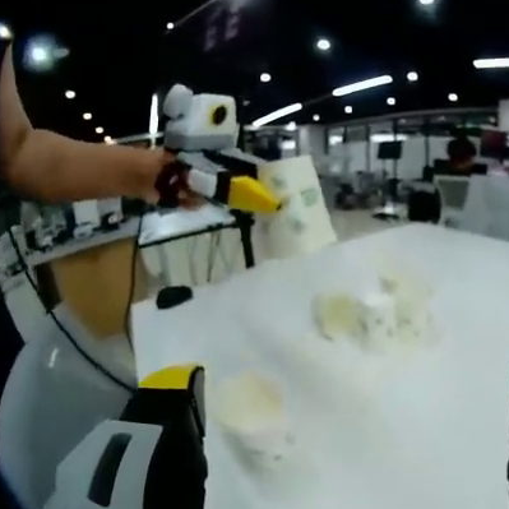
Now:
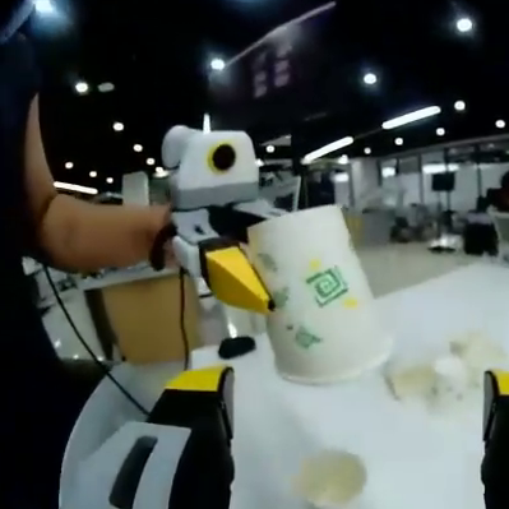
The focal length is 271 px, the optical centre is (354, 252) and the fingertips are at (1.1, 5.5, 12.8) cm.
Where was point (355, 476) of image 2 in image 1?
[274, 402]
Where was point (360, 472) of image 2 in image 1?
[279, 398]
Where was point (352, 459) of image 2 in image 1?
[272, 386]
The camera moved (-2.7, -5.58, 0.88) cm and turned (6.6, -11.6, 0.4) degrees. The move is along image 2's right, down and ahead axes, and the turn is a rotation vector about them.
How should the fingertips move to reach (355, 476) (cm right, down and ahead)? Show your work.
In image 1: (274, 402)
Lens distortion: too large to triangulate
Estimated depth ≈ 18.5 cm
Right of the camera ≈ 0.1 cm
Down from the camera ≈ 20.5 cm
From the fingertips = (right, down, depth) - fingertips = (0.1, 20.5, 18.5) - (1.1, 5.5, 12.8) = (-1.0, 15.0, 5.7) cm
Between the fingers? no
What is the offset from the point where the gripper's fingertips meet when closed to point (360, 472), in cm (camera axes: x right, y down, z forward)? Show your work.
In image 1: (279, 398)
Lens distortion: too large to triangulate
Estimated depth ≈ 19.0 cm
Right of the camera ≈ 0.5 cm
Down from the camera ≈ 20.4 cm
From the fingertips = (right, down, depth) - fingertips = (0.5, 20.4, 19.0) - (1.1, 5.5, 12.8) = (-0.6, 14.9, 6.2) cm
Between the fingers? no
